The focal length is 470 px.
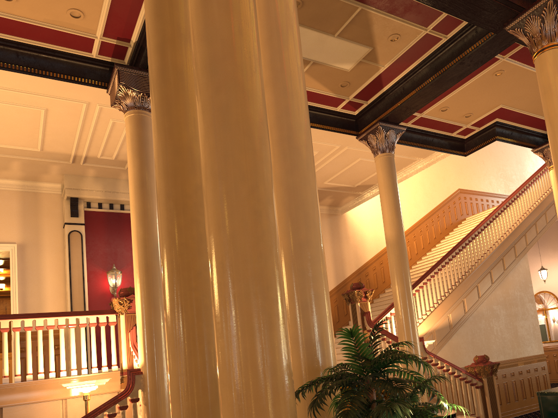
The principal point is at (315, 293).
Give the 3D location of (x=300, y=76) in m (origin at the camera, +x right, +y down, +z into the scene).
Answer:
(-0.14, -1.63, 3.55)

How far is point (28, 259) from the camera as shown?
9.72m

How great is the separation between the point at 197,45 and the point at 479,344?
999 cm

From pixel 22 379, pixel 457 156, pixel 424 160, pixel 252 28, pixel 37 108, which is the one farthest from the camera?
pixel 457 156

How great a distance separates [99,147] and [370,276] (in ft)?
27.3

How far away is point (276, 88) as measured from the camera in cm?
348

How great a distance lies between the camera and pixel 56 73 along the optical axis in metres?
6.10

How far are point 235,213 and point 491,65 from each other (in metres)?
7.02

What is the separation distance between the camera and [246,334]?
6.84 ft

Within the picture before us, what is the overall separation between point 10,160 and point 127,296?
447 centimetres

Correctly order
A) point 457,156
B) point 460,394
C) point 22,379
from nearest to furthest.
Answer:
1. point 460,394
2. point 22,379
3. point 457,156

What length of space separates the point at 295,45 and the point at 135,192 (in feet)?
10.7

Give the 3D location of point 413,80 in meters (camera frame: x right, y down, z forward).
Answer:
(1.49, -3.38, 7.52)

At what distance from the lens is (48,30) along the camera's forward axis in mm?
5679

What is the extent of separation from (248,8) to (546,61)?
4876 mm

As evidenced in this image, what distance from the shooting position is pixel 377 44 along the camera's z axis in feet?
22.0

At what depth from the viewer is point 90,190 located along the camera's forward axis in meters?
10.0

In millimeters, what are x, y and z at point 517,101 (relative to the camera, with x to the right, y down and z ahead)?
(3698, -3579, 8829)

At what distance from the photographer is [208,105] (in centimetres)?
226

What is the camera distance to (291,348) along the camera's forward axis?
3.27 m

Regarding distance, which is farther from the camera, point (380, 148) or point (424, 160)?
point (424, 160)

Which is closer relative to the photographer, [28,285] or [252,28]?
[252,28]
